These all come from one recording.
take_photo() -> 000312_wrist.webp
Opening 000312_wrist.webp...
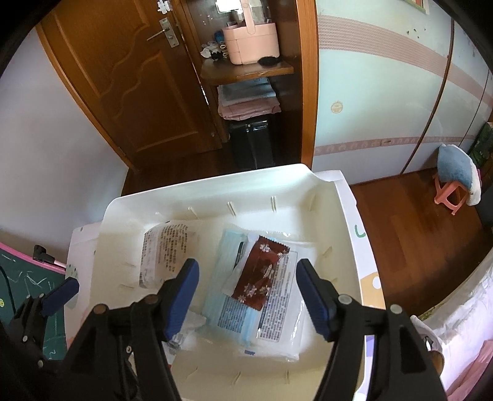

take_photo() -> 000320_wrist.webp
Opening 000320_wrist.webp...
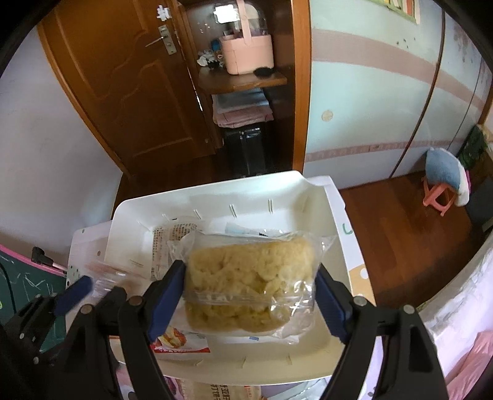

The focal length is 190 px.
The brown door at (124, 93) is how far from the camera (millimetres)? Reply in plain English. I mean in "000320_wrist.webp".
I'd say 788 mm.

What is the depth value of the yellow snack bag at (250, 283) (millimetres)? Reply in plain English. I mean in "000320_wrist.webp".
About 89 mm from the camera.

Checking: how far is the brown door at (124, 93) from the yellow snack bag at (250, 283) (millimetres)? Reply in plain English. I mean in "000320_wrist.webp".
It comes to 1278 mm.

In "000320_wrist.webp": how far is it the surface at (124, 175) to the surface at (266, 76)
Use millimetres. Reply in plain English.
It's about 1401 mm.

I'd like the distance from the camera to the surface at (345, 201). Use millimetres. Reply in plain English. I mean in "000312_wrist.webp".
I'd estimate 259 mm.

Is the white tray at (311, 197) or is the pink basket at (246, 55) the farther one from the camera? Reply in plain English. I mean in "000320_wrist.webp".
Farther: the pink basket

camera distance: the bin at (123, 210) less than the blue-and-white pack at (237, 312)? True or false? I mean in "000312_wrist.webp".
False.

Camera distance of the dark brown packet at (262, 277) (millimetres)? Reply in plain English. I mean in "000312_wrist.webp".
Its depth is about 195 mm.

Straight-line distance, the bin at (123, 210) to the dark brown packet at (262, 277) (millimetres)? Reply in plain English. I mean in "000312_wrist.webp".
approx 226 mm

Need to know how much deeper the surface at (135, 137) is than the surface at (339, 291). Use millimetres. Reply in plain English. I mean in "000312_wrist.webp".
About 953 mm further away.

